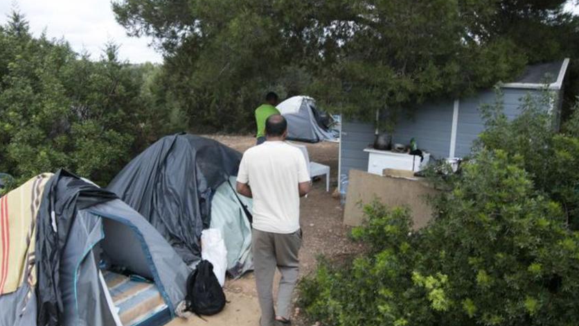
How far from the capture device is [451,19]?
4.66 meters

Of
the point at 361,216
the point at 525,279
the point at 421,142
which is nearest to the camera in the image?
the point at 525,279

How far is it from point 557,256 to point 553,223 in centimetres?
19

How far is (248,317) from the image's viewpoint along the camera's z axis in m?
3.64

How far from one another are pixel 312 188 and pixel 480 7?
400cm

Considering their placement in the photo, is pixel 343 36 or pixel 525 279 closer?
pixel 525 279

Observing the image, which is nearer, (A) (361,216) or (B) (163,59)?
(A) (361,216)

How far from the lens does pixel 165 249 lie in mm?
3725

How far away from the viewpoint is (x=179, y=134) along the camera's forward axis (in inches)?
201

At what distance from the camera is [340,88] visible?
564 centimetres

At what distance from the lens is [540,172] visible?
125 inches

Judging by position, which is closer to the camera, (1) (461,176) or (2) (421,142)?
(1) (461,176)

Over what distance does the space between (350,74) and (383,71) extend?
41cm

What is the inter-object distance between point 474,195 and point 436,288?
65cm

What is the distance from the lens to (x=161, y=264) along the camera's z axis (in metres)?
3.65

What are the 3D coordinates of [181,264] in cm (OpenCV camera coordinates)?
(-97, 90, 380)

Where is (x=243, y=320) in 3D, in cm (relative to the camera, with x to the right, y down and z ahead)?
(-39, 130, 360)

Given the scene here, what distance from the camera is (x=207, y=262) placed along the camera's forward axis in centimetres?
384

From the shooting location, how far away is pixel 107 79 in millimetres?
6368

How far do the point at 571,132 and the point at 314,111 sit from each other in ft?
34.3

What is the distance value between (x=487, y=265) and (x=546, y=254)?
319 millimetres

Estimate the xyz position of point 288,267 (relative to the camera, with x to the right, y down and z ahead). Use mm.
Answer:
(-16, 778, 3267)

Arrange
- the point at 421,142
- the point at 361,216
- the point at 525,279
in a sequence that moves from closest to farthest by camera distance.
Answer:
the point at 525,279 < the point at 361,216 < the point at 421,142
